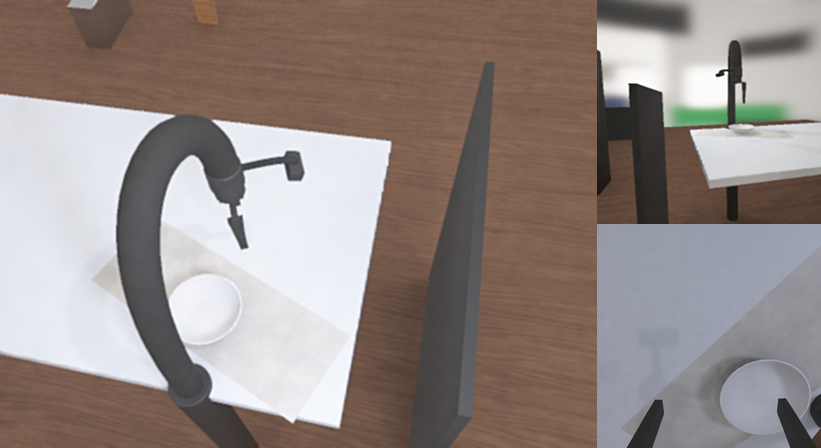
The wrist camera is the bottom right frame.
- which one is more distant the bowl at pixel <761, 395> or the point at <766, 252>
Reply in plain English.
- Of the bowl at pixel <761, 395> and the point at <766, 252>, the more remote from the camera is the bowl at pixel <761, 395>.
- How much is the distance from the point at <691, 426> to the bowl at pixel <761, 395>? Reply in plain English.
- From the point at <691, 426> to the bowl at pixel <761, 395> it is 17.1 cm.
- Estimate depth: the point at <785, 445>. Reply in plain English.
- In this image, the depth of the point at <785, 445> is roughly 44.7 cm.
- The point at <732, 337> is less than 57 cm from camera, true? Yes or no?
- Yes
